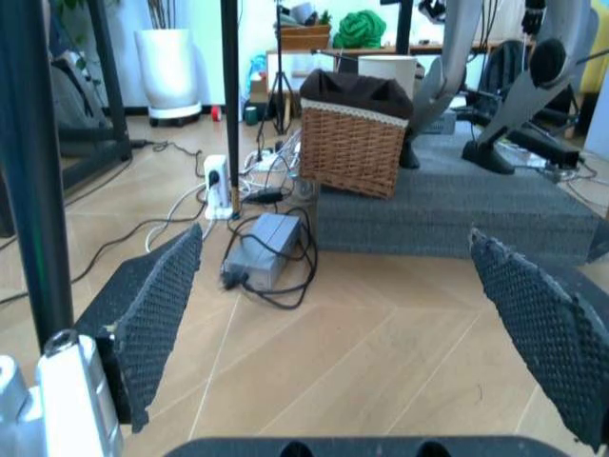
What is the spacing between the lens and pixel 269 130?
2.099 m

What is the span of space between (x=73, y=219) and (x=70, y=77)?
2.552ft

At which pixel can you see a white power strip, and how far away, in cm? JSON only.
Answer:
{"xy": [219, 186], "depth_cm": 108.5}

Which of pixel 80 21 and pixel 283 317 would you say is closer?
pixel 283 317

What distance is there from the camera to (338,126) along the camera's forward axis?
87.2 cm

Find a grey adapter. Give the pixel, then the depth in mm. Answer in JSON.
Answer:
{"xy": [262, 248], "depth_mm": 859}

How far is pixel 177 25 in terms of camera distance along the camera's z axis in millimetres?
2409

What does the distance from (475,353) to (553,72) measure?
67.5 centimetres

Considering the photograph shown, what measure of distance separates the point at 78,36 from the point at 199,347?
2.501m

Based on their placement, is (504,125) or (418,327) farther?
(504,125)

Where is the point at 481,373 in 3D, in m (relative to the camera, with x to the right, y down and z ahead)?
(0.347, 0.212, 0.596)

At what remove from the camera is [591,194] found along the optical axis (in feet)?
3.989

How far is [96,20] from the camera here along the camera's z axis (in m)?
1.445

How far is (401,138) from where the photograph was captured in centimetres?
87.1

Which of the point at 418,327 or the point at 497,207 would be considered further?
the point at 497,207

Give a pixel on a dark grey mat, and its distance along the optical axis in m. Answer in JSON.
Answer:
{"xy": [457, 204], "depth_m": 0.888}

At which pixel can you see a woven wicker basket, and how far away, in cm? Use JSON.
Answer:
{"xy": [357, 138], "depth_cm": 87.7}

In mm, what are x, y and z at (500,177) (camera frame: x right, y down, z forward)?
(668, -129, 1035)

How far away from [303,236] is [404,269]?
322mm

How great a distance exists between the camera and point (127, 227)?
108.5cm

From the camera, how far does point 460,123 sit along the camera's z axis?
165.5 centimetres
